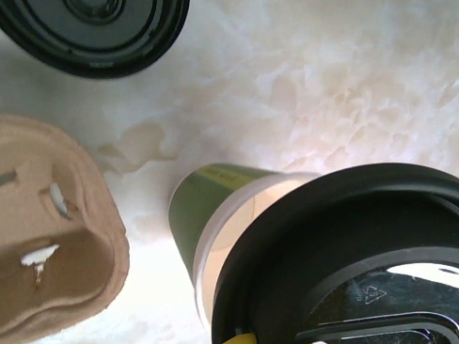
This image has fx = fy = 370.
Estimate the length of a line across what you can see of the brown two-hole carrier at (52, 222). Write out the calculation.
Physical size ≈ 10.2 cm
Edges: (52, 127), (52, 334)
Size in pixels = 334 − 127 = 207 px
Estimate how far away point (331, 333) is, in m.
0.084
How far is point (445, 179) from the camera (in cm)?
8.2
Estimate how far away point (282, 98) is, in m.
0.259
